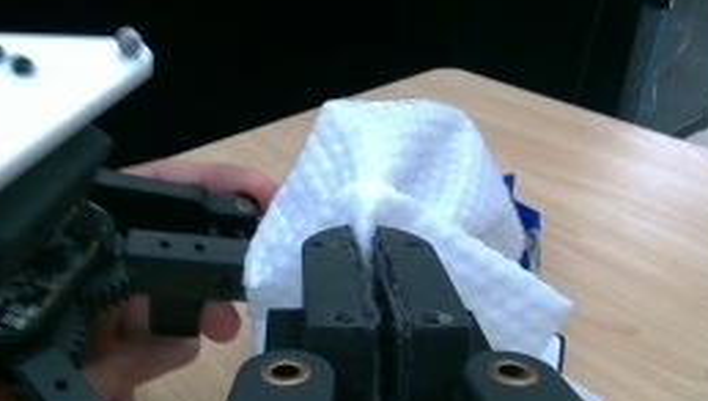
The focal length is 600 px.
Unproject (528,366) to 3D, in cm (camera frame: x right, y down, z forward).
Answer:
(2.0, 1.9, 7.0)

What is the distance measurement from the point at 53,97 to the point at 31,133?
11mm

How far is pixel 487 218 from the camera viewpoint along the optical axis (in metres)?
0.137

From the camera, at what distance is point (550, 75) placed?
147.2 cm

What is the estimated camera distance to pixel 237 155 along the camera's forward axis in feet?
1.753

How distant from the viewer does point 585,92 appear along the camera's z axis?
1.472 meters

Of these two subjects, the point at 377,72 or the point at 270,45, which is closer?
the point at 270,45

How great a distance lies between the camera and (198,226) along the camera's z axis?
186 millimetres

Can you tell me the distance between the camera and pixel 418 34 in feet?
5.205

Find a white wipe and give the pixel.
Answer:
[407, 174]

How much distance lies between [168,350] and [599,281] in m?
0.270

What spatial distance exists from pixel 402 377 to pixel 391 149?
58mm

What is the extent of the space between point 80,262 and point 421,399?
11.6 cm

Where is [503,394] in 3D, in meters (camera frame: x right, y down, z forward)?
(0.016, 0.021, 0.064)

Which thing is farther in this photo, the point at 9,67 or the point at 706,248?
the point at 706,248

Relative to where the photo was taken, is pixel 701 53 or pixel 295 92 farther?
pixel 701 53

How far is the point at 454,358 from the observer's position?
2.89 inches

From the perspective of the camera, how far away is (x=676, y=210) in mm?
436
